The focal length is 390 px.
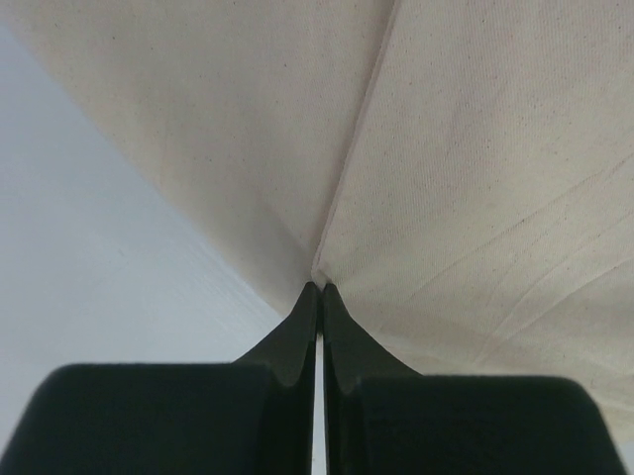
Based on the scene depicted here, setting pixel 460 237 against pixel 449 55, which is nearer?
pixel 449 55

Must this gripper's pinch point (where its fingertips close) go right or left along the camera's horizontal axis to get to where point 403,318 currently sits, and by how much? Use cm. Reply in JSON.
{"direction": "right", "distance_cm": 3.6}

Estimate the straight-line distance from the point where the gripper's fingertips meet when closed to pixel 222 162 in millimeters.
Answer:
64

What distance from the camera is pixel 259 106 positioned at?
139 mm

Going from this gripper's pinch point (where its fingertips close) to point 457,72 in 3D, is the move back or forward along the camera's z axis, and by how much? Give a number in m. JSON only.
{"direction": "back", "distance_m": 0.024}

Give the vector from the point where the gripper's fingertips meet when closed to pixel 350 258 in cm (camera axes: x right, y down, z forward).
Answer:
(1.2, -1.3, 0.6)

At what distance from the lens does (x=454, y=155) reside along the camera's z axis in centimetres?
13.7

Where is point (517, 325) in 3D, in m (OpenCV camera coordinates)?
(0.087, 0.038, 0.172)

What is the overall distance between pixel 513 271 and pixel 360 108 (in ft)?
0.305

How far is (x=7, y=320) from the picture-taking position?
220 millimetres

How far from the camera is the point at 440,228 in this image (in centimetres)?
15.0

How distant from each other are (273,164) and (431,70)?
0.210 ft

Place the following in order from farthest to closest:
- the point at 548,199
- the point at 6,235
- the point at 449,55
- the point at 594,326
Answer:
the point at 6,235 → the point at 594,326 → the point at 548,199 → the point at 449,55

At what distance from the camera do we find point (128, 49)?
0.513 ft

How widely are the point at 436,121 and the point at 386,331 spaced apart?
9.0 centimetres

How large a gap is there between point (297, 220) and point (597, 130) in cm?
11.3

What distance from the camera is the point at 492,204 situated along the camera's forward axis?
147mm

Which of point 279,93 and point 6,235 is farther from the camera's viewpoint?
point 6,235

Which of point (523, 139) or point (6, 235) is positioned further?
point (6, 235)

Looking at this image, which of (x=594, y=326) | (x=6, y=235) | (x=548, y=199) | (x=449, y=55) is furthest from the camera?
(x=6, y=235)

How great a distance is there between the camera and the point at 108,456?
2.9 centimetres

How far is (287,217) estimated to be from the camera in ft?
0.508

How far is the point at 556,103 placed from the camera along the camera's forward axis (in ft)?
0.428

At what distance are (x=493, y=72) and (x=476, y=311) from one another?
0.096 meters

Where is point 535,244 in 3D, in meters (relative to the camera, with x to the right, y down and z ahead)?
(0.086, 0.002, 0.156)

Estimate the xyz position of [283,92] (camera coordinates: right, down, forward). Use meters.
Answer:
(-0.014, -0.052, 0.135)

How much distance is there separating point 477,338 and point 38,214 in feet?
0.706
